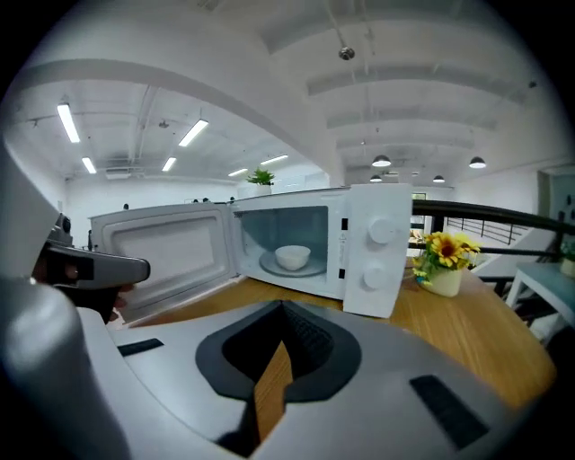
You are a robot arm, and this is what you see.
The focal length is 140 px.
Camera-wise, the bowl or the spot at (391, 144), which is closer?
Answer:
The bowl
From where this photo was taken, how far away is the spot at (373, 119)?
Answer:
2456 mm
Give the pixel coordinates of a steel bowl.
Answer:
I don't see a steel bowl.
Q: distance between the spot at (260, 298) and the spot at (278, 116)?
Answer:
2084 mm
